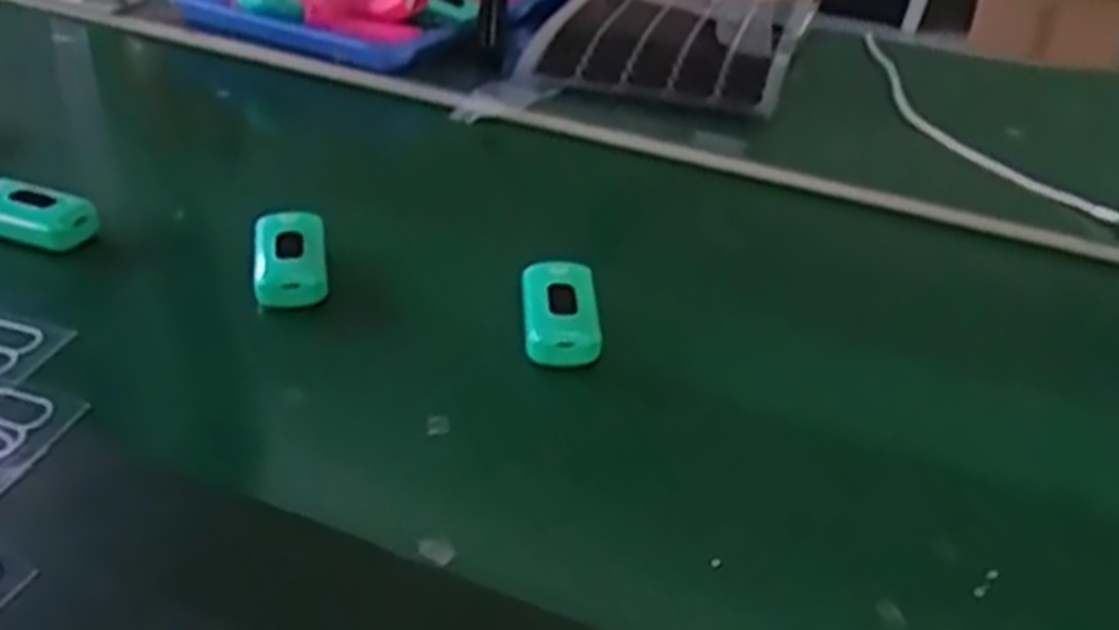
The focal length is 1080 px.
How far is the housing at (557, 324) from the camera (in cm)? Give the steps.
Opposite edges: (561, 261), (561, 367)
Actual size ≈ 5.3 cm
Size in the image = 367 − 261 = 106 px
Depth = focal length × actual size ÷ size in the image = 1080 × 5.3 ÷ 106 = 54.0 cm
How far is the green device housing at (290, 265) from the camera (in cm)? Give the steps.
Opposite edges: (290, 211), (290, 308)
Actual size ≈ 5.2 cm
Size in the image = 308 − 211 = 97 px
Depth = focal length × actual size ÷ size in the image = 1080 × 5.2 ÷ 97 = 57.9 cm
